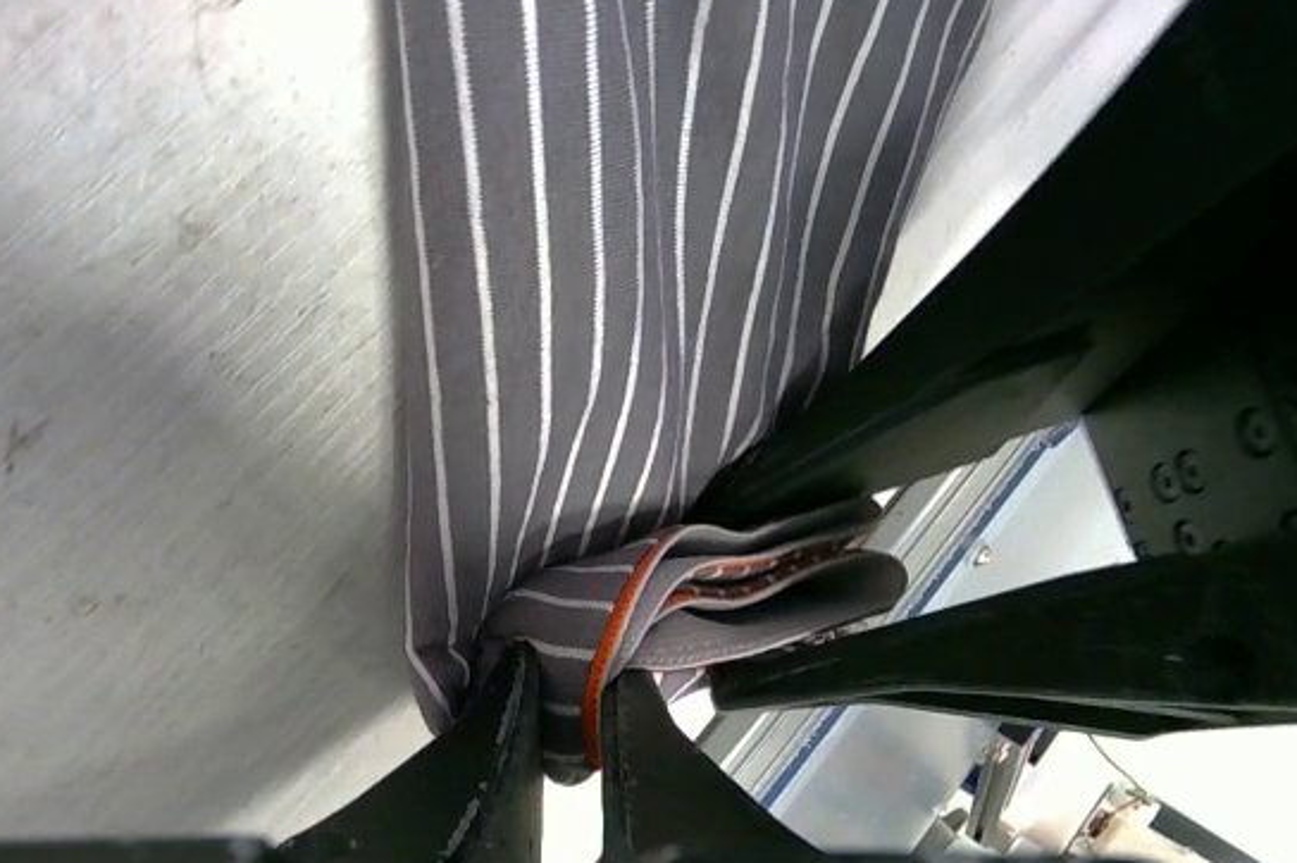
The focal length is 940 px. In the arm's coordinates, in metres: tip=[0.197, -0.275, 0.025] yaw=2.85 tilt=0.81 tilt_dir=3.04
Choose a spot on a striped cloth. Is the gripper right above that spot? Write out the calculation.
Striped cloth: pixel (659, 168)
Going straight down, the gripper lands at: (520, 612)
Error right in the picture ≈ 0.024 m
Error up in the picture ≈ 0.069 m
Picture right, in the arm's axes = (cos(yaw), sin(yaw)) = (cos(2.85), sin(2.85)) = (-0.958, 0.287)
Picture up, in the arm's axes = (-sin(yaw), cos(yaw)) = (-0.287, -0.958)
Move = error right · picture right + error up · picture up = 0.024 · (-0.958, 0.287) + 0.069 · (-0.287, -0.958) = (-0.043, -0.059) m
New position = tip + move = (0.197, -0.275) + (-0.043, -0.059) = (0.154, -0.334) m
Length of the move = √((-0.043)² + (-0.059)²) = 0.073 m
Lined up (within 0.02 m)? 0.073 ≥ 0.02, so no
